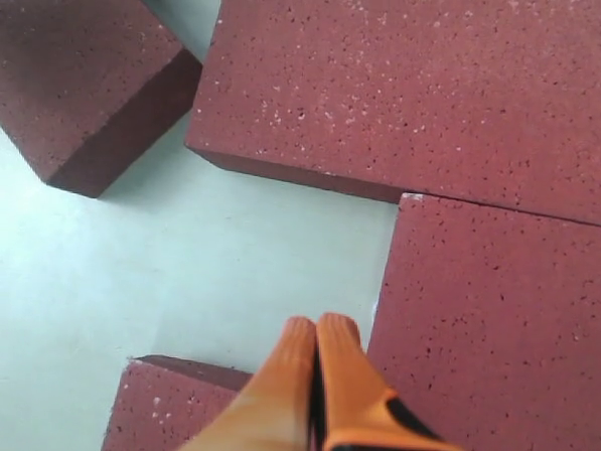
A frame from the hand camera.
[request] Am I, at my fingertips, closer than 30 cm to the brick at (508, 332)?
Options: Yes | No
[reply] Yes
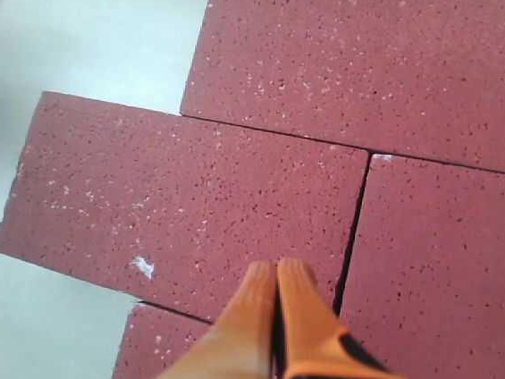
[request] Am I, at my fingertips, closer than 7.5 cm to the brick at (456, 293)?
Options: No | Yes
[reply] No
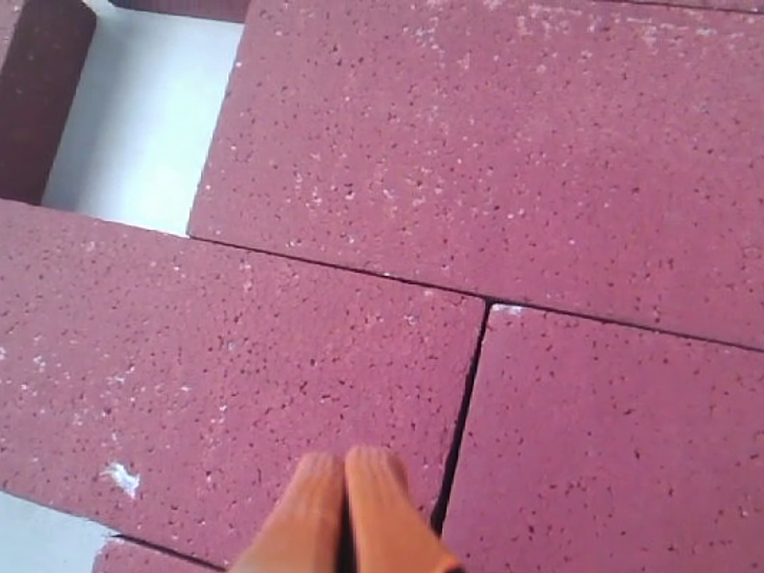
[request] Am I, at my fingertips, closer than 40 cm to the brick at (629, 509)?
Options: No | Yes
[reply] Yes
